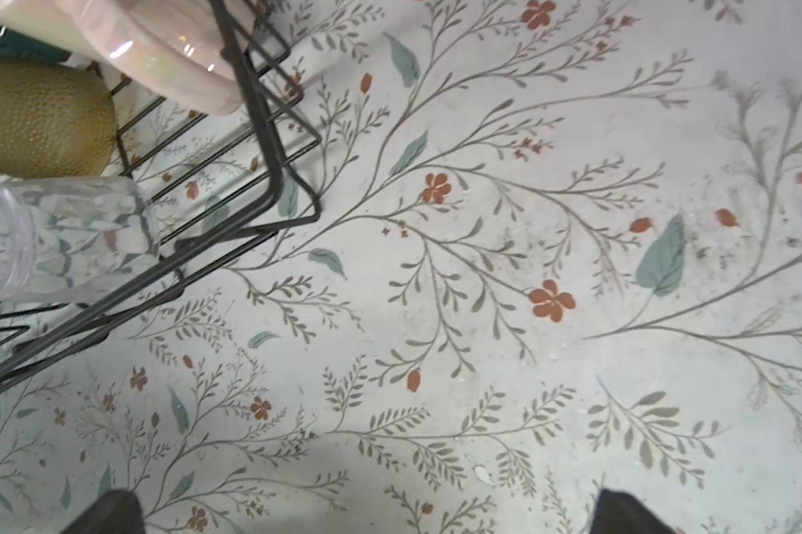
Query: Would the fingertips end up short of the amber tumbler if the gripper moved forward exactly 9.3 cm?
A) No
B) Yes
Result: B)
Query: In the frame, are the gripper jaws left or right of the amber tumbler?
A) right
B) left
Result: A)
